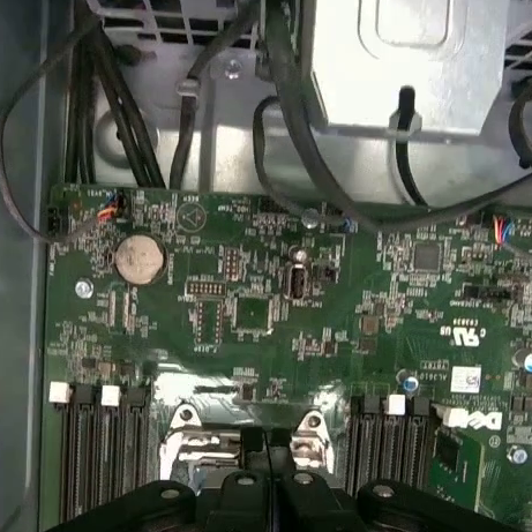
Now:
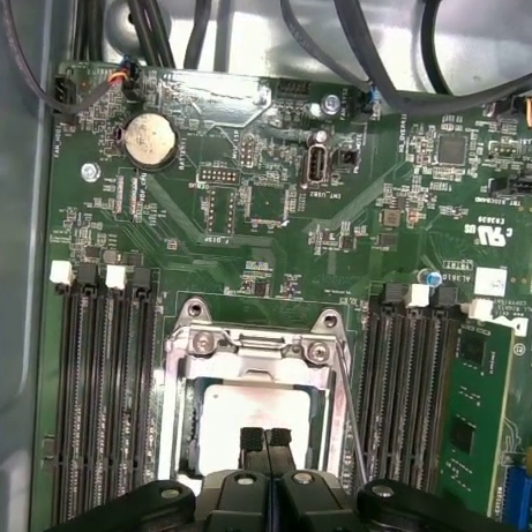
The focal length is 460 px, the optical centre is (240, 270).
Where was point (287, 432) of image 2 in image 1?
out of view
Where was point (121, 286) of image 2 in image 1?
[116, 404]
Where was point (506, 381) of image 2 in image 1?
[477, 492]
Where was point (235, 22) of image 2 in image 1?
[219, 135]
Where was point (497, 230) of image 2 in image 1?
[472, 331]
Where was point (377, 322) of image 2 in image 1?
[358, 426]
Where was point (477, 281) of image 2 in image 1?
[453, 379]
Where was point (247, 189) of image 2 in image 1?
[233, 301]
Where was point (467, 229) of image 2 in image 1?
[443, 331]
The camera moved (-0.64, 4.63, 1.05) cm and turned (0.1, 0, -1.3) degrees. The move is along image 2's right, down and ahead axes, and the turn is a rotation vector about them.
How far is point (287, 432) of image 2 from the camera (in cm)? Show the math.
In image 1: out of view, so can't triangulate
Depth ≈ 15.3 cm
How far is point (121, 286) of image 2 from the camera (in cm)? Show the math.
In image 1: (116, 404)
Lens distortion: small
Without the rotation = (116, 404) rotated by (-0.1, 0, 1.3) degrees = (113, 402)
Disparity in y = 402 - 286 = 116 px
Pixels from centre = 402 - 270 = 132 px
Depth = (focal length * move down - pixels from centre * move ahead) / disparity = (460 * 4.63 - 132 * 1.05) / 116 = (2129.8 - 138.6) / 116 = 1991.2 / 116 = 17.2 cm
